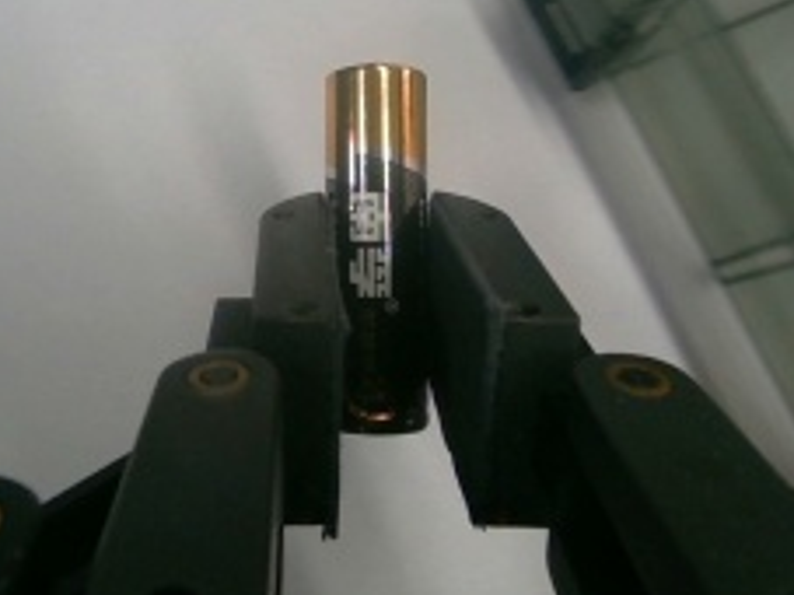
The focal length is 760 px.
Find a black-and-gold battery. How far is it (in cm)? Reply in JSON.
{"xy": [376, 92], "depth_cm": 8.9}
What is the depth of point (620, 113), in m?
0.164
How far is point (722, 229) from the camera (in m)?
0.146
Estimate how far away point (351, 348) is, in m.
0.089
